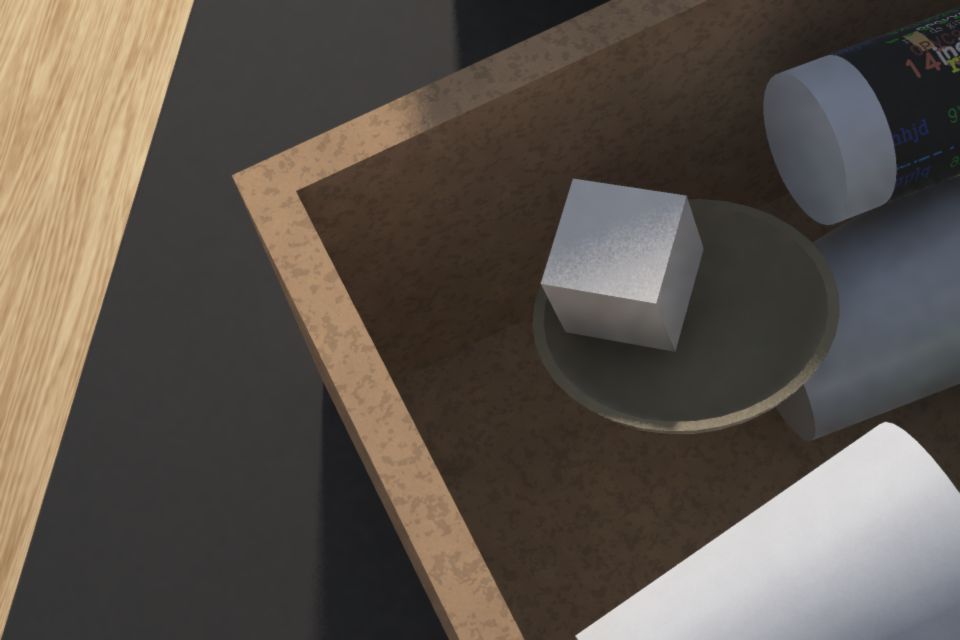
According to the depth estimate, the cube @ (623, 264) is 488 mm from the camera.
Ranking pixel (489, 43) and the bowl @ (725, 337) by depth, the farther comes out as pixel (489, 43).
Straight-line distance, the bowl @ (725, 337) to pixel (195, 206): 207 mm.
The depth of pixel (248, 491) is 588 mm.
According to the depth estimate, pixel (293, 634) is 563 mm from the camera.
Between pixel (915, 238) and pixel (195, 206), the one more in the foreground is pixel (915, 238).
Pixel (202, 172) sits 647 mm from the camera.
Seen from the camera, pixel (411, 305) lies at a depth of 564 mm.
